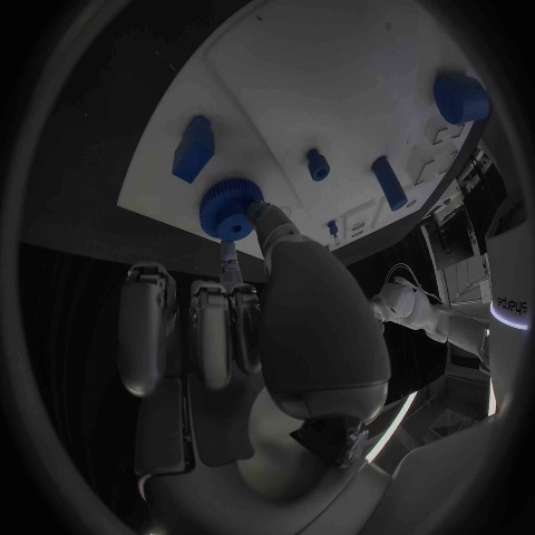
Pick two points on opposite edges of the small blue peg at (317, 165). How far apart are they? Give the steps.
Actual span ≈ 1.8 cm
Endpoints: (310, 151), (324, 179)
Span in the image = √((324 - 310)² + (179 - 151)²) = 31 px
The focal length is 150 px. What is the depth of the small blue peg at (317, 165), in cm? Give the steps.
Distance from the camera = focal length × actual span / span in the image = 150 × 1.8 / 31 = 8.7 cm
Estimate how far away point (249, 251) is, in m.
0.241
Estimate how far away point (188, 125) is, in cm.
6.7
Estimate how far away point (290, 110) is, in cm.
6.2
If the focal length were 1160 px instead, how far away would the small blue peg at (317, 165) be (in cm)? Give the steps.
Distance from the camera = focal length × actual span / span in the image = 1160 × 1.8 / 31 = 67.4 cm
